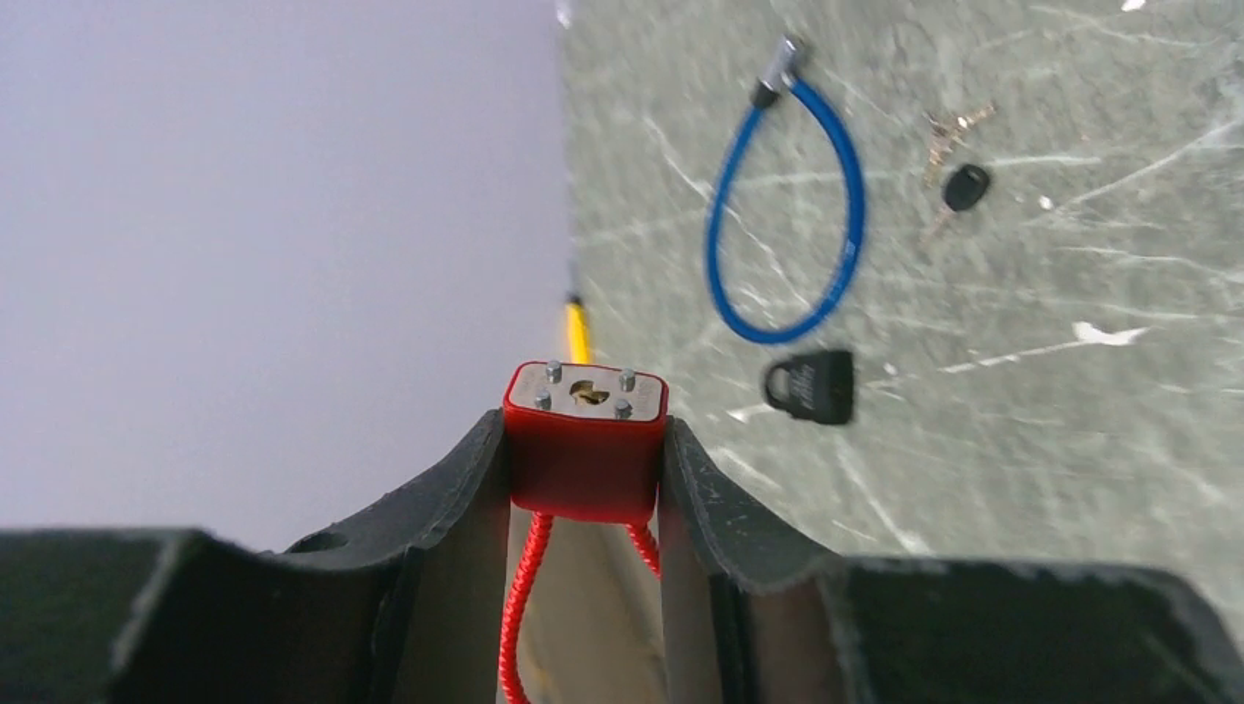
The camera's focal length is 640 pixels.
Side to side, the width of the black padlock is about 5 cm.
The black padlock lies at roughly 48 cm from the camera.
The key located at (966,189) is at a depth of 41 cm.
